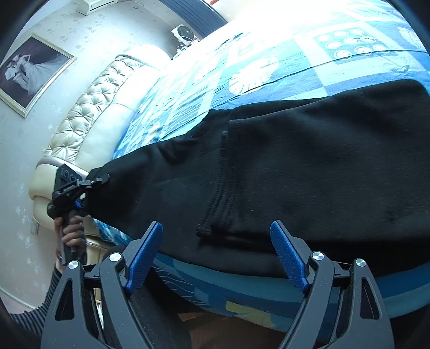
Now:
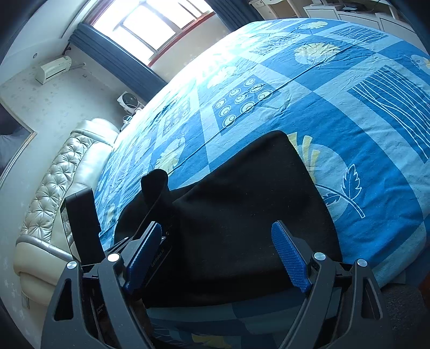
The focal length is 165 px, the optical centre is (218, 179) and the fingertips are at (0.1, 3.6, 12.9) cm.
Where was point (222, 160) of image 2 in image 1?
[344, 87]
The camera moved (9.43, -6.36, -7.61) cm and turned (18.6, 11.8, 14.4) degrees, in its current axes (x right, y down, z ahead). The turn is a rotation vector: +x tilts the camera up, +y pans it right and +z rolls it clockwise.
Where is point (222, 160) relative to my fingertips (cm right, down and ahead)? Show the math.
In image 1: (344, 87)
Lens distortion: too large to triangulate
Depth by eye ≈ 27.9 cm
Right of the camera = (x − centre x) × depth / focal length = (222 − 218) × 27.9 / 165 = 0.7 cm
Down from the camera = (y − centre y) × depth / focal length = (160 − 179) × 27.9 / 165 = -3.2 cm
From the fingertips = (right, down, depth) − fingertips = (0.7, -3.2, 27.9) − (0.1, 3.6, 12.9) = (0.6, -6.8, 15.0) cm
Between the fingers? no
